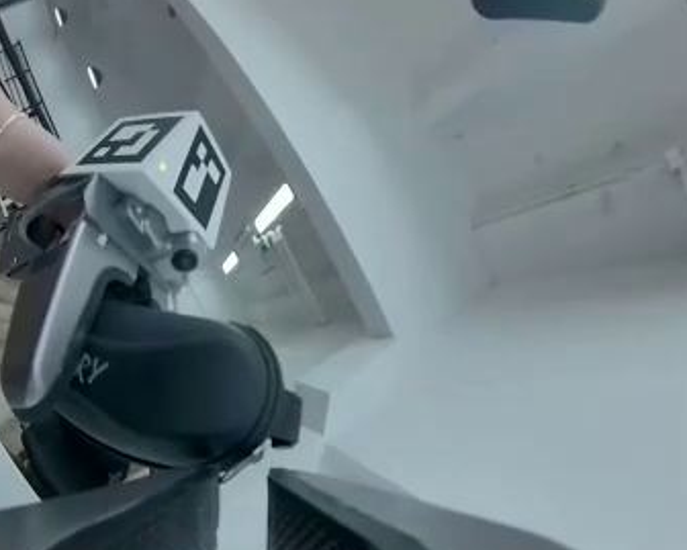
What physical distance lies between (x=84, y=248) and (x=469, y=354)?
1754mm

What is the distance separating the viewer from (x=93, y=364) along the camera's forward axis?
0.286 ft

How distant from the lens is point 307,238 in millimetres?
4158

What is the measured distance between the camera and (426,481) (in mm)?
908

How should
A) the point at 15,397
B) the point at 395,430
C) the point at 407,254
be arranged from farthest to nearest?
the point at 407,254 → the point at 395,430 → the point at 15,397

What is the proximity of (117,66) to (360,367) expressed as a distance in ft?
26.89

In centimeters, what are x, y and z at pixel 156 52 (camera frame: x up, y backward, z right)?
(432.9, -442.1, -309.6)

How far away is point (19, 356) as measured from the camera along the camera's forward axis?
6.8 centimetres

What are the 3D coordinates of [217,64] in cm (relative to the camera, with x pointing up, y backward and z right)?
(140.9, -172.0, -71.8)

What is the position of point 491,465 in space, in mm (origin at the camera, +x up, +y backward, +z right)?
(-563, -871, 497)

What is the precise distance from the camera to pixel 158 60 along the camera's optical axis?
455.3cm

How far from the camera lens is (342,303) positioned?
13.857ft

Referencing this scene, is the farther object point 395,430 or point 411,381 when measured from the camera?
point 411,381

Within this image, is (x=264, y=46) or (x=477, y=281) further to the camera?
(x=477, y=281)

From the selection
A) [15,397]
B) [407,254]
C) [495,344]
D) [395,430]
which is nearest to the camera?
[15,397]

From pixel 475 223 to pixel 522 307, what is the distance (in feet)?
2.49

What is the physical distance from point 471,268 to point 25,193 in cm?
244.4

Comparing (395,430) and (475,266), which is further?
(475,266)

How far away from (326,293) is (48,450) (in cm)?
364.4

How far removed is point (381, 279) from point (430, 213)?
26.56 inches

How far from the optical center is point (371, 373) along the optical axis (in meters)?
1.56

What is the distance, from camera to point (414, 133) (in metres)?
2.26

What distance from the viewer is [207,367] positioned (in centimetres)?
10.3
